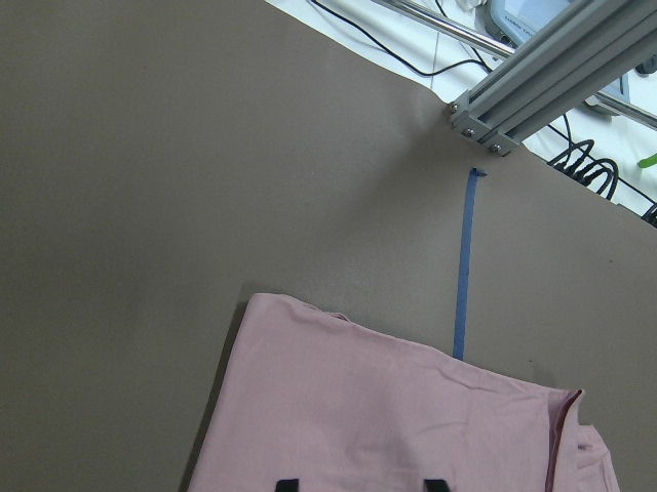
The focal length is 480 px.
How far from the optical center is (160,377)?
260 millimetres

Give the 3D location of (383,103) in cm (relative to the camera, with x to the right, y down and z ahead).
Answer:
(4.7, -12.6, 41.3)

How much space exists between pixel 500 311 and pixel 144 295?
0.28 meters

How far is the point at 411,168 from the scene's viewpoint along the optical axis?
401 millimetres

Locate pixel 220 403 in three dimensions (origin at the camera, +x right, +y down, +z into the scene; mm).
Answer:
(-61, 87, 268)

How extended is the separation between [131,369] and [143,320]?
0.089ft

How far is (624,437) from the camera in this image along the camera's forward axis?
407 millimetres

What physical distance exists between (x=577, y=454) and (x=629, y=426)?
76mm

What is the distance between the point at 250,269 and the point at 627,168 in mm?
711

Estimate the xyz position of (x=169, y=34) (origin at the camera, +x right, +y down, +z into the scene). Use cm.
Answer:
(-11.3, -15.2, 33.8)

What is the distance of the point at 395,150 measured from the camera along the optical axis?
15.74 inches

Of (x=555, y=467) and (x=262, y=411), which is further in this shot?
(x=555, y=467)

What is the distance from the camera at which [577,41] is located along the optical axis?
0.34 m

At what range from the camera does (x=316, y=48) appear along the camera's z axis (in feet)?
1.31

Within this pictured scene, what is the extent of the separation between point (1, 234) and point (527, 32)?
2.397 feet

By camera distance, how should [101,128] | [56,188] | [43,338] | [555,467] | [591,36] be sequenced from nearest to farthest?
1. [43,338]
2. [56,188]
3. [101,128]
4. [591,36]
5. [555,467]

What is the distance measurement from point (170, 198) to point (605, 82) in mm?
328

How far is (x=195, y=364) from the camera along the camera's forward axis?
0.27 metres

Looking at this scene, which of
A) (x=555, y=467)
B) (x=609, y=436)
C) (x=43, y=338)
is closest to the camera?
(x=43, y=338)

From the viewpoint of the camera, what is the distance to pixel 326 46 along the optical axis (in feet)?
1.33

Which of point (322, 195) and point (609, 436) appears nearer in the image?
point (322, 195)

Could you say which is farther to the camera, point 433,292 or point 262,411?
point 433,292

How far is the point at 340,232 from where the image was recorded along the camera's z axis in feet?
1.14
